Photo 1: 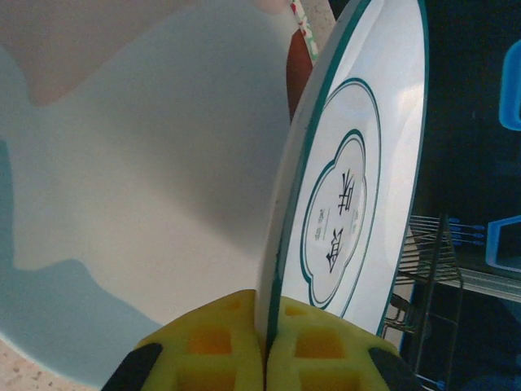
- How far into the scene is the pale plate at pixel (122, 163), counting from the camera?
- Approximately 14.7 centimeters
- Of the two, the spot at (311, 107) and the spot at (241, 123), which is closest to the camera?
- The spot at (311, 107)
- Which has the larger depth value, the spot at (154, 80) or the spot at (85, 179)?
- The spot at (154, 80)
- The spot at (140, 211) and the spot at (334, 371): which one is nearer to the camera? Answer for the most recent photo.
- The spot at (334, 371)
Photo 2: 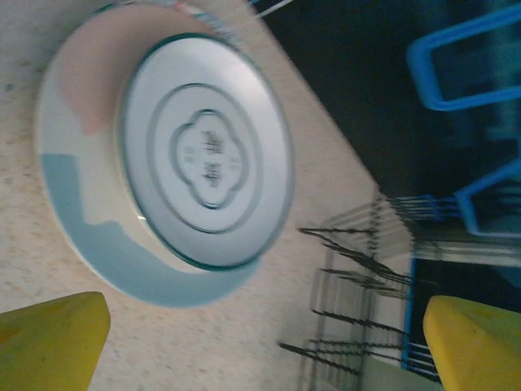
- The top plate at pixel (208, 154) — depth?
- Approximately 28.0 centimeters
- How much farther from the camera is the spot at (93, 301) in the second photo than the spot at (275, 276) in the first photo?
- 2.2 centimeters
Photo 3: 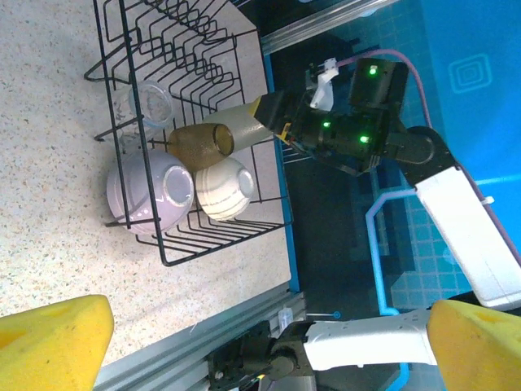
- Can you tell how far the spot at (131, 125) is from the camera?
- Approximately 37.0 centimeters
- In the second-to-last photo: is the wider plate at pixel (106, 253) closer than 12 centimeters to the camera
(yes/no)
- No
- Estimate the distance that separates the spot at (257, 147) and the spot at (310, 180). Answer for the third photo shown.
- Approximately 19.6 centimeters
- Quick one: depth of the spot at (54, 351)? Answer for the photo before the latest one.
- Approximately 7.2 centimeters
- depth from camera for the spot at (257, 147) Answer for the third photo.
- Approximately 78.0 centimeters
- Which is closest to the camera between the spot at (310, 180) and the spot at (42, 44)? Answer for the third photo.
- The spot at (42, 44)
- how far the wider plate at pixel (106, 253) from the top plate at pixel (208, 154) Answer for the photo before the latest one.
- Approximately 11.7 centimeters
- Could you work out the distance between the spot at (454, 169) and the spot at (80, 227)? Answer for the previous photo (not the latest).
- Approximately 59.2 centimeters
